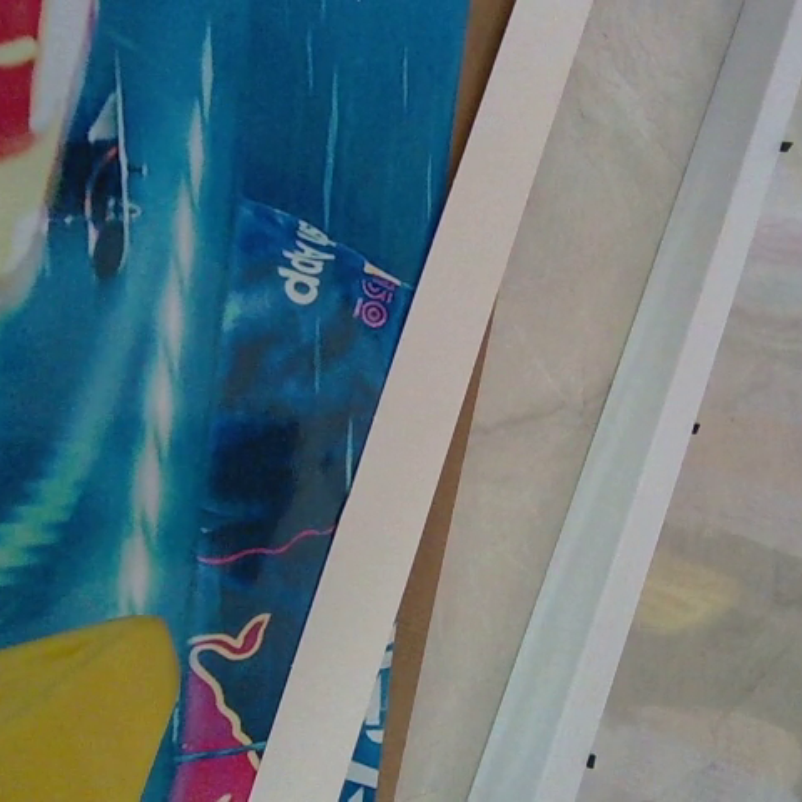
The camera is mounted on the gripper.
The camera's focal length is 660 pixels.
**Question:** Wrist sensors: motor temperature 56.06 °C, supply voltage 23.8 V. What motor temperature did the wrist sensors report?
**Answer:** The motor temperature was 56.06 °C.

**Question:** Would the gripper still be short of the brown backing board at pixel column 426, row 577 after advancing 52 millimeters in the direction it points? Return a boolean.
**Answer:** true

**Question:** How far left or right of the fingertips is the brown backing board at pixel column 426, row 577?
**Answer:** left: 21 millimeters

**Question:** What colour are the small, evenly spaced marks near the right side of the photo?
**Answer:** Black

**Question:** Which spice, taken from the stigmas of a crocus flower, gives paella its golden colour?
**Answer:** Saffron

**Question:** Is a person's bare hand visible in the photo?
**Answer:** No, no bare hand is visible in the photo.

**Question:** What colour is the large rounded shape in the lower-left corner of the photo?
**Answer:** Yellow

